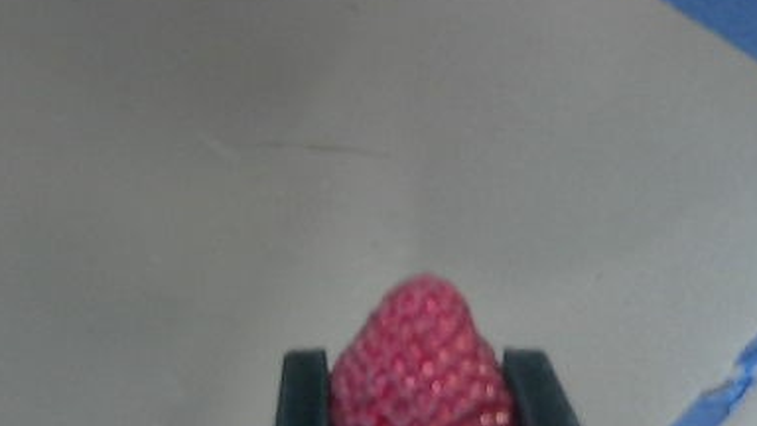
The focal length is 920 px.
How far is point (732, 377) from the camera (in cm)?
23.2
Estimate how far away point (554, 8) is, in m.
0.191
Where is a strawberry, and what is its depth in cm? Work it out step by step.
Pixel: (420, 399)
Opposite edges: (329, 414), (510, 402)
Size in pixels = sqrt((510 - 329)^2 + (414 - 402)^2) = 181 px
Real size ≈ 2.8 cm
Distance = focal length * real size / size in pixels = 920 * 2.8 / 181 = 14.2 cm
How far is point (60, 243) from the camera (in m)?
0.219
